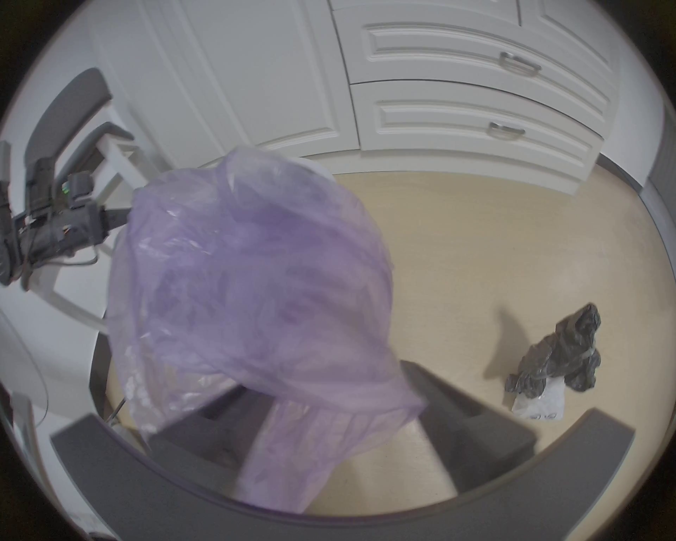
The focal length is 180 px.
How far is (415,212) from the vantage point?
41.2cm

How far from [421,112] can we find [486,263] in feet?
1.25

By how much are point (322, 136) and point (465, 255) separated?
475 mm

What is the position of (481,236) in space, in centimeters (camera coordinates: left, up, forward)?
(-32.0, 7.7, 34.0)

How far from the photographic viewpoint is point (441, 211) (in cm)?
39.8

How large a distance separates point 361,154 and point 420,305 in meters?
0.45

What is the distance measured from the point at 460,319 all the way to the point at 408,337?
9.9 centimetres

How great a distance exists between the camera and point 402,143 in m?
0.42

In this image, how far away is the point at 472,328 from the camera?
263 mm

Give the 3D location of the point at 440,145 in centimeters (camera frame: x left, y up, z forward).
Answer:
(-27.7, 33.5, 39.1)

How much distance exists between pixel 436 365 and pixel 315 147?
60.3cm

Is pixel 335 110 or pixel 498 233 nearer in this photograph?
pixel 498 233

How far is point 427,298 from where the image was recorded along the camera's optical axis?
308 millimetres

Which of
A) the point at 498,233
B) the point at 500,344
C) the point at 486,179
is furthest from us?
the point at 486,179

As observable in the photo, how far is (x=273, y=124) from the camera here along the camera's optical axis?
41.5cm

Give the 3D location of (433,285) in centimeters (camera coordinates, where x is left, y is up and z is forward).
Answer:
(-17.8, -2.8, 31.6)

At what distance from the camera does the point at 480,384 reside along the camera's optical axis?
21.7cm

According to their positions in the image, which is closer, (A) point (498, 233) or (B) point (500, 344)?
(B) point (500, 344)

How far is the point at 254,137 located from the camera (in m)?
0.46

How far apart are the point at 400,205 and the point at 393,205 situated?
0.062 ft

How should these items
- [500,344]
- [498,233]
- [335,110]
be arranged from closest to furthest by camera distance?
1. [500,344]
2. [498,233]
3. [335,110]

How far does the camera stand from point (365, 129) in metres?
0.40
